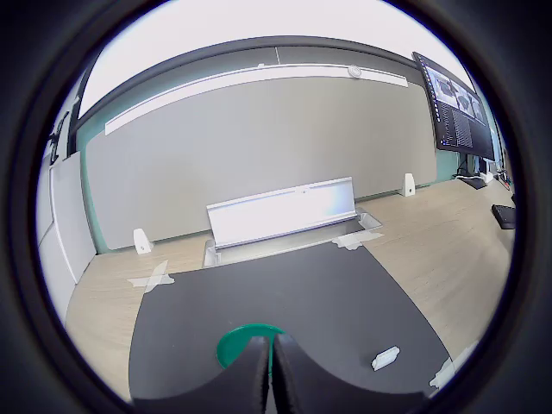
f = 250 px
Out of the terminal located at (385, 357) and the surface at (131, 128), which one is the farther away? the surface at (131, 128)
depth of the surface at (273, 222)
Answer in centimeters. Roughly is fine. 51cm
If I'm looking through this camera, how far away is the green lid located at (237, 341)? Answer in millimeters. 244mm
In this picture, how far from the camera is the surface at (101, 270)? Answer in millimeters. 418mm
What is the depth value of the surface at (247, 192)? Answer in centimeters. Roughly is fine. 50cm
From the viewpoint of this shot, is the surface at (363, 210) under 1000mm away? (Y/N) Y
